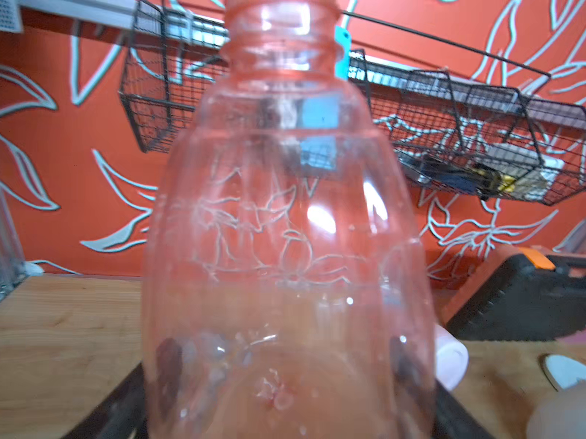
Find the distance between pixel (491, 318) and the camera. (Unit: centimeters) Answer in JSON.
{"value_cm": 43}

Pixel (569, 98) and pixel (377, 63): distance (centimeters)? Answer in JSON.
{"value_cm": 40}

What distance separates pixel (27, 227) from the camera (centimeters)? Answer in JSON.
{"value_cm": 40}

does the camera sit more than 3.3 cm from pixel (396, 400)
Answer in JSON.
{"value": true}

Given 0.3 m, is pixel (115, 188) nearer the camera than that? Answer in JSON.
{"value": false}

